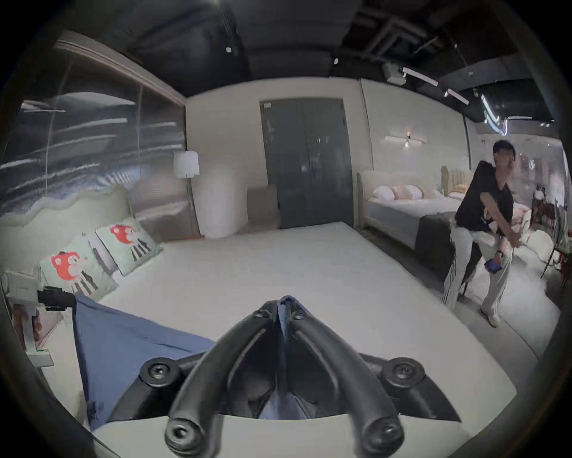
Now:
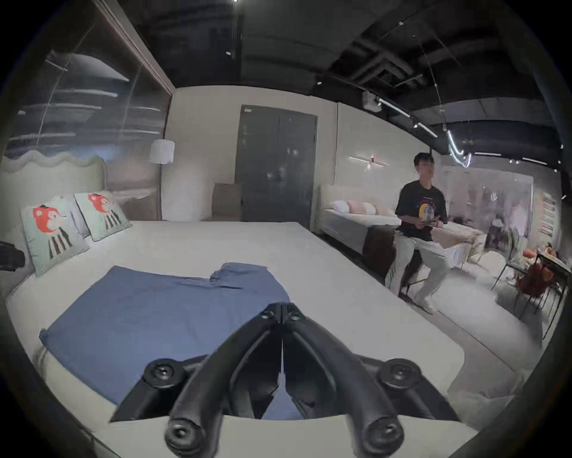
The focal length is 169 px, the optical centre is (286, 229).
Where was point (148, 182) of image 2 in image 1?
[180, 195]
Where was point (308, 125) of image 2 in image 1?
[334, 110]
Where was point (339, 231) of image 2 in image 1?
[386, 221]
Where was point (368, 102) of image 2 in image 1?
[391, 75]
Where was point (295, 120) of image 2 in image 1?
[319, 106]
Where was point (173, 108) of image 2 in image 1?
[189, 119]
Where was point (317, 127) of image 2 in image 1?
[344, 110]
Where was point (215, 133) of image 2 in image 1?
[238, 135]
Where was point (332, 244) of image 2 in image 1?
[380, 236]
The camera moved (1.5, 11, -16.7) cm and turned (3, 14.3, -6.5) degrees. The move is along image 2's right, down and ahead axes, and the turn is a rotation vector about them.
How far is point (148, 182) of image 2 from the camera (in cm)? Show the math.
In image 1: (180, 195)
Lens distortion: too large to triangulate
Estimated depth: about 196.2 cm
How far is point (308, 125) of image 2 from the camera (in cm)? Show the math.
In image 1: (334, 110)
Lens distortion: too large to triangulate
Estimated depth: about 279.5 cm
